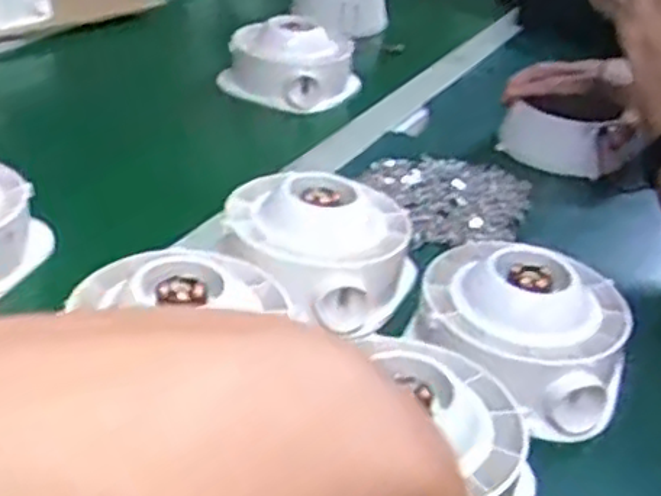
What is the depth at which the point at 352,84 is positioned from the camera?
92.7 cm

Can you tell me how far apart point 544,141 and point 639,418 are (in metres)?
0.329

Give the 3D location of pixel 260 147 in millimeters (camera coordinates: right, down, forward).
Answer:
(-81, -116, 992)

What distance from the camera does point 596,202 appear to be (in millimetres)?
766

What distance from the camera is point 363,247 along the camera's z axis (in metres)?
0.573

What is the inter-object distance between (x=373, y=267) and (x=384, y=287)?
0.78 inches

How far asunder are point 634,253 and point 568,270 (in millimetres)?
155

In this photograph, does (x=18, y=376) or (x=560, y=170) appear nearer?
(x=18, y=376)

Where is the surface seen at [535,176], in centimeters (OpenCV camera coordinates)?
(19.5, -6.8, 82.0)

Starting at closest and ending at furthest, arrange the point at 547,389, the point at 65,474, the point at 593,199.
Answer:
the point at 65,474, the point at 547,389, the point at 593,199

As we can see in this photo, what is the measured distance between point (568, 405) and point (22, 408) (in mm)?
442

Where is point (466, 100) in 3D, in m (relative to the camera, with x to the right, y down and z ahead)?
(0.136, -0.147, 0.863)

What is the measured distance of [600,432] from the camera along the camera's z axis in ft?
1.677

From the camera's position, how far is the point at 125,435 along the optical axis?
0.109 m

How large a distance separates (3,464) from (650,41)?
624 millimetres

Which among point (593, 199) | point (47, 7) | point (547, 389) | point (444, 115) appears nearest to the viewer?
point (547, 389)

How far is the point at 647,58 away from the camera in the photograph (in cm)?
61.4

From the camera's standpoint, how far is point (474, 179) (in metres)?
0.748

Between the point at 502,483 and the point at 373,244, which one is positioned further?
the point at 373,244

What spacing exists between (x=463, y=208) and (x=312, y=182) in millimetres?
154

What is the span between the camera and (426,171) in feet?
2.497

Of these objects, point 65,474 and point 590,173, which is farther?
point 590,173

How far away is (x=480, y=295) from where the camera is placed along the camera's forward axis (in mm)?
530
